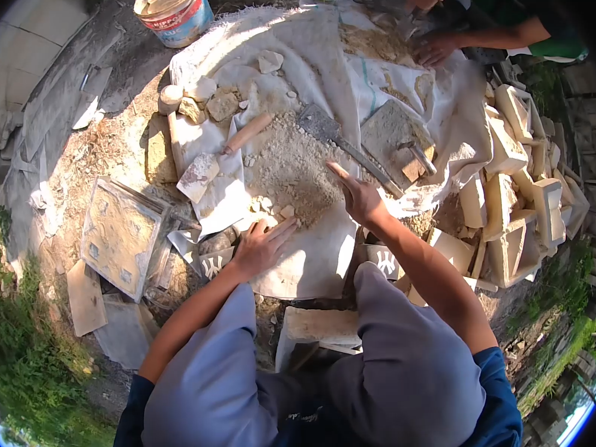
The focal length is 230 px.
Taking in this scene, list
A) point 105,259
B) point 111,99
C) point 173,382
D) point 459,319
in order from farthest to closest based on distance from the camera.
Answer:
1. point 111,99
2. point 105,259
3. point 459,319
4. point 173,382

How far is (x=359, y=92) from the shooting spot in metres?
0.493

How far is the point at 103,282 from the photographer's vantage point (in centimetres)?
54.9

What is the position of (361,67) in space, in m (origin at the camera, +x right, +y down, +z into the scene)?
(0.171, -0.403, 0.483)

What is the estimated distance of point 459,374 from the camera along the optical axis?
0.122m

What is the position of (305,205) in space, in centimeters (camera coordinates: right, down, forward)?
(1.9, -4.3, 55.1)

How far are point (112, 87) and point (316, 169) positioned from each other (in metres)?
0.721

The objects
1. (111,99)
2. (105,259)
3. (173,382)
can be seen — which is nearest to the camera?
(173,382)

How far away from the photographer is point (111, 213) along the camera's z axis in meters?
0.403

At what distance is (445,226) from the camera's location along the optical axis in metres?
0.600

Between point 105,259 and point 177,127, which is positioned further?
point 177,127

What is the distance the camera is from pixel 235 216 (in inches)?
21.03

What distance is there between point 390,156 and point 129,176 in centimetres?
70.6

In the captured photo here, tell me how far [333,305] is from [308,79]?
0.587m

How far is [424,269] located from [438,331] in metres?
0.203

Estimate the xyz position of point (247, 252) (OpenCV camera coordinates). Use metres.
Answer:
(-0.107, 0.062, 0.483)

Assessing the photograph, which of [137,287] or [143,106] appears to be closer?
[137,287]

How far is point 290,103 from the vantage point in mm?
520

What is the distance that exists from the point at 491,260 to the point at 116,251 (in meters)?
1.085

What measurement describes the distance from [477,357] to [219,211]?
0.581m

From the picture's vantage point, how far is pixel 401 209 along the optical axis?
1.838 ft

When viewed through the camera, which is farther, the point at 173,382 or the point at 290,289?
the point at 290,289

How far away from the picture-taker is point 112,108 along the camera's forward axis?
1.577 ft
